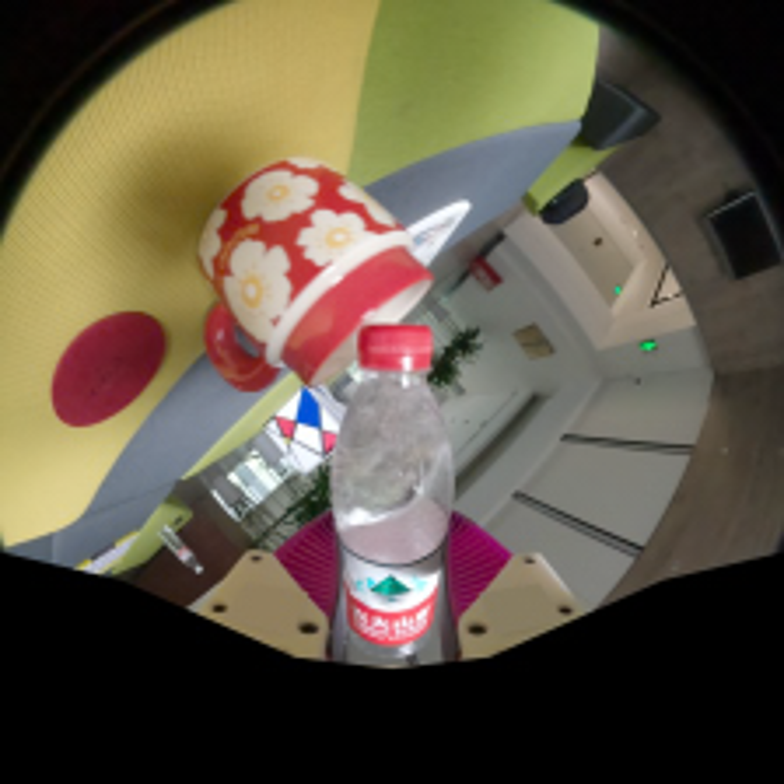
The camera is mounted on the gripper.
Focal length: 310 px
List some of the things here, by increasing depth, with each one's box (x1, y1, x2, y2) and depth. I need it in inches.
- red floral mug: [200, 158, 434, 392]; 3.7 in
- green potted plant: [427, 329, 483, 388]; 247.8 in

